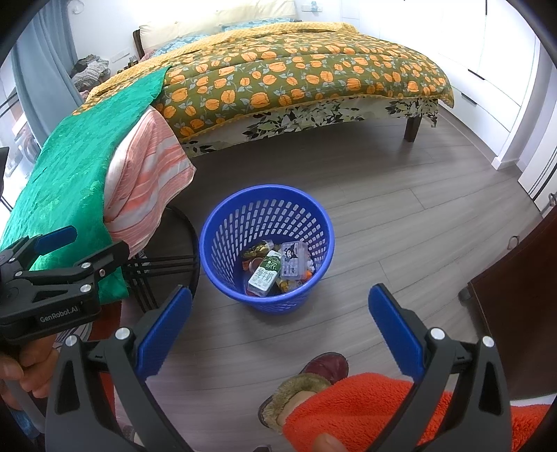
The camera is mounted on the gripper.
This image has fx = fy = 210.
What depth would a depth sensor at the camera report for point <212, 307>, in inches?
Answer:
Around 22.6 in
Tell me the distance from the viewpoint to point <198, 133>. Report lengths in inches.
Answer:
Around 22.1 in
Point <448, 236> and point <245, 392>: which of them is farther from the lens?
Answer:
Point <448, 236>
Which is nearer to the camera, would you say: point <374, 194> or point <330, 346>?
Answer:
Point <330, 346>
